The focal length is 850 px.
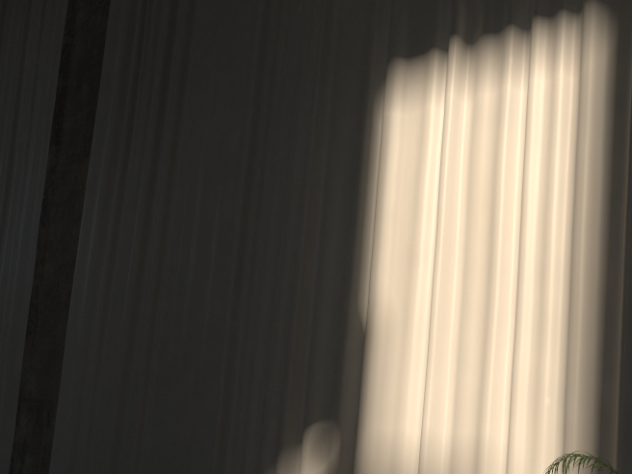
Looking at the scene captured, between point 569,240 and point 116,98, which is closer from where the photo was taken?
point 569,240

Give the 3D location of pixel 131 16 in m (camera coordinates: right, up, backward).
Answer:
(-2.04, 2.41, -9.75)

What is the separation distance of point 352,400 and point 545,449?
1.65 metres

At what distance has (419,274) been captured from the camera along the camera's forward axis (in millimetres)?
6237

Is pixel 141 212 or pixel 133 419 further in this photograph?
pixel 141 212

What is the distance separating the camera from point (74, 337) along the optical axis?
29.6ft

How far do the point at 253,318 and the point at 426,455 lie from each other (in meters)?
2.21

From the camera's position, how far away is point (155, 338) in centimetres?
813

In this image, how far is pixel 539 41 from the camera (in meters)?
6.07

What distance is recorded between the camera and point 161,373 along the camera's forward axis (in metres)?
7.95

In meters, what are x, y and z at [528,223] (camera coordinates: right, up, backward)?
(1.42, 0.08, -5.73)

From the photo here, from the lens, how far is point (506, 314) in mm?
5736

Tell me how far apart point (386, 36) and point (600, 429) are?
364 cm

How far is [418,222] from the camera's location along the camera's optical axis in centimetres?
635

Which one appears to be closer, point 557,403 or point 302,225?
point 557,403

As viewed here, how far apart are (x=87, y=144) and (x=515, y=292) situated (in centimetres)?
607

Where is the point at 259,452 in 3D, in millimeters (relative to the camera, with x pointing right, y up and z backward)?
(-465, -1773, -6832)

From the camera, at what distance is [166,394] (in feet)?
25.6

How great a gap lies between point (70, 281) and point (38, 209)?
3.71 ft

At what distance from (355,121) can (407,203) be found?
966 mm

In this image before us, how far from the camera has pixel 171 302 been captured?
8.09 meters

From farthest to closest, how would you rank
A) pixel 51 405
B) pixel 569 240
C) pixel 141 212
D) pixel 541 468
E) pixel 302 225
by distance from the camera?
pixel 51 405 → pixel 141 212 → pixel 302 225 → pixel 569 240 → pixel 541 468

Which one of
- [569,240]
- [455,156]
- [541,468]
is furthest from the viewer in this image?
[455,156]
